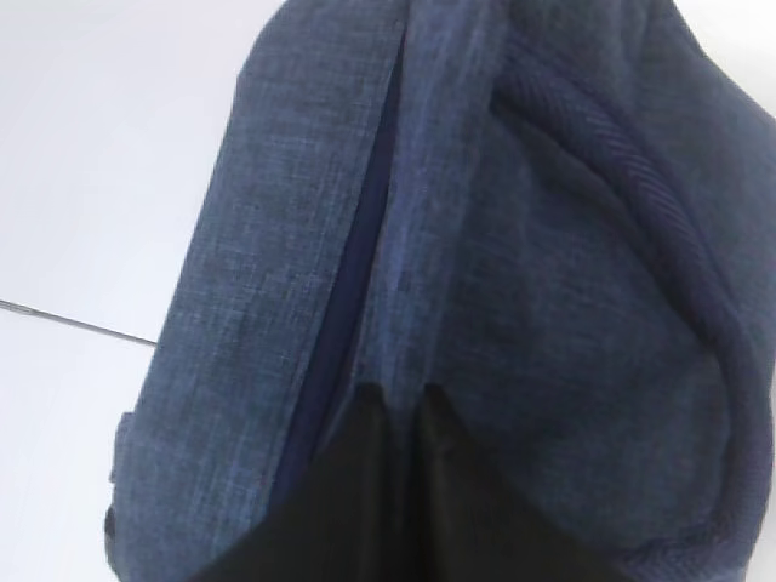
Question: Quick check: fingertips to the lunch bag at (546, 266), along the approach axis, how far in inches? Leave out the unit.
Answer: 0.8

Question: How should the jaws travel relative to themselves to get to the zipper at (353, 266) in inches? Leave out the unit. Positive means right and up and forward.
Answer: [-0.4, 1.4, 0.2]

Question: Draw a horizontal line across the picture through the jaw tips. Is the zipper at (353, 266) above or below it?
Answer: above

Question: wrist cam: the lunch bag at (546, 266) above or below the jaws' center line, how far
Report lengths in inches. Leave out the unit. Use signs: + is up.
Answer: 1.2

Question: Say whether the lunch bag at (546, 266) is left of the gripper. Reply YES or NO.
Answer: NO

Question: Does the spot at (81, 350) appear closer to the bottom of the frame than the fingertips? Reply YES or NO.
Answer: NO

